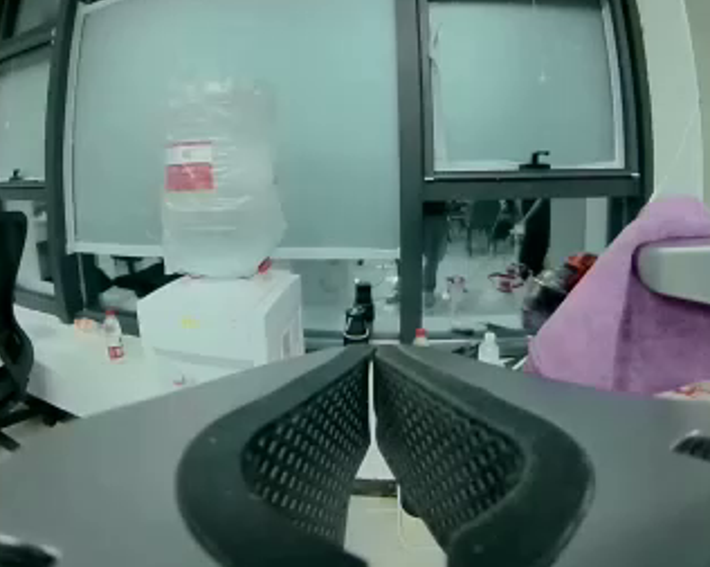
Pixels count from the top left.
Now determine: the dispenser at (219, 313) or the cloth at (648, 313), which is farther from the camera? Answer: The dispenser.
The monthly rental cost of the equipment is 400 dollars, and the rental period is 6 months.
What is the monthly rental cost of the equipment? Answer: 400 dollars
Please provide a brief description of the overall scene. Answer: The photograph shows an indoor room with dark-framed windows covered by pale blinds or frosted panels. A white water dispenser carrying a large transparent jug stands near the windows, with several small bottles nearby. A purple cloth hangs on the right, and the dark jaws of a gripper occupy the foreground.
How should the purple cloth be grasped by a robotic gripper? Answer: Pinch a loose fold of the fabric firmly and lift it slowly so that it does not snag.
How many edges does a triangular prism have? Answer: Nine edges
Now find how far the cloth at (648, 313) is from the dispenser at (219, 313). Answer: 0.648 metres.
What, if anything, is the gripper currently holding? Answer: It is holding nothing.
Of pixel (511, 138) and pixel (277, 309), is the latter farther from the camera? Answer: No.
